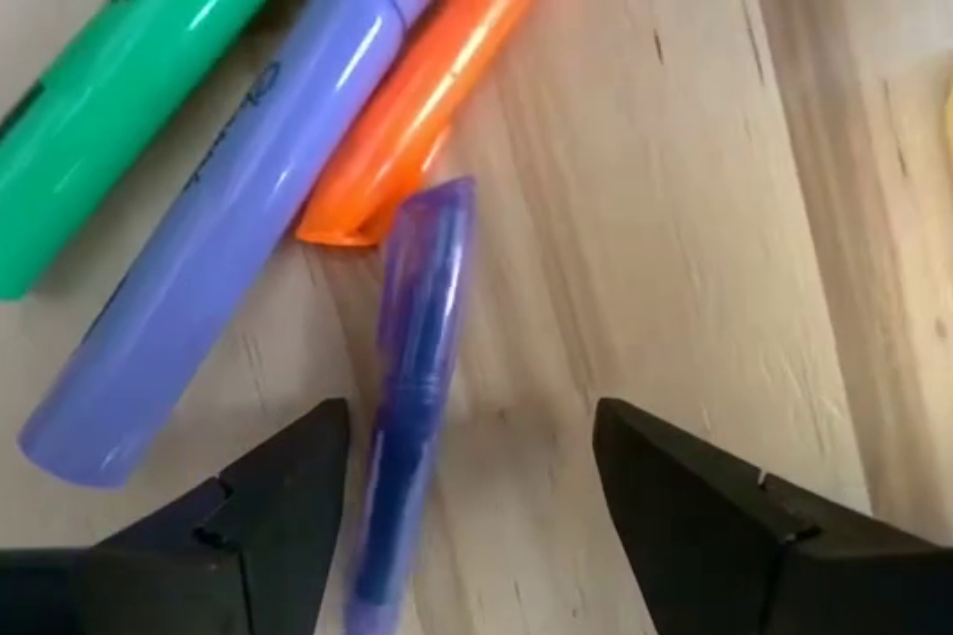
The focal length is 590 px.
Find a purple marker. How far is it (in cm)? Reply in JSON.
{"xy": [410, 384], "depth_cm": 9.7}
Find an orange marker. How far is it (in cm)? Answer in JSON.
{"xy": [413, 115], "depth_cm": 9.6}
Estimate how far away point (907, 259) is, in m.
0.118
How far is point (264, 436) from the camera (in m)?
0.105
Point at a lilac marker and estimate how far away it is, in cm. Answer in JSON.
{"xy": [225, 235], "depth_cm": 8.5}
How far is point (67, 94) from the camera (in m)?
0.082
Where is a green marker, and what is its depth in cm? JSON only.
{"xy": [74, 133], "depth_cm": 8.3}
